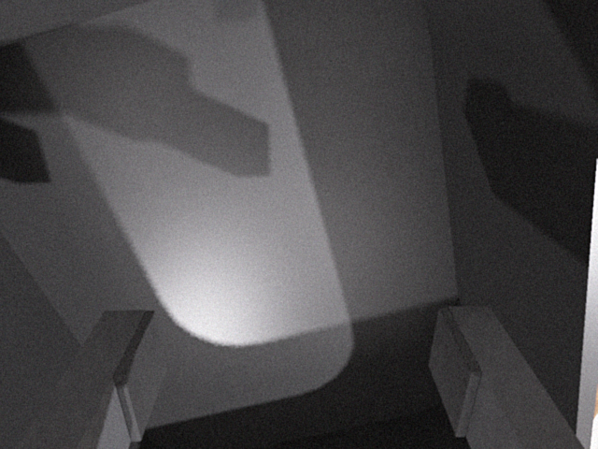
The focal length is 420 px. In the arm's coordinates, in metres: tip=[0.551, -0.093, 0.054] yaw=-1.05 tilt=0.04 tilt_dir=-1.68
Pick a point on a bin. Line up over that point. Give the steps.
Bin: pixel (298, 206)
Where the gripper would land: (290, 211)
Gap right in the picture ≈ 0.004 m
Gap up in the picture ≈ 0.002 m
Picture right, in the arm's axes = (cos(yaw), sin(yaw)) = (cos(-1.05), sin(-1.05)) = (0.498, -0.867)
Picture up, in the arm's axes = (-sin(yaw), cos(yaw)) = (0.867, 0.498)
Move = gap right × picture right + gap up × picture up = 0.004 × (0.498, -0.867) + 0.002 × (0.867, 0.498) = (0.004, -0.002) m
Target = tip + move = (0.551, -0.093) + (0.004, -0.002) = (0.555, -0.095) m
Length of the move = √(0.004² + (-0.002)²) = 0.004 m
Lined up to begin with (within 0.02 m)? 0.004 < 0.02, so yes
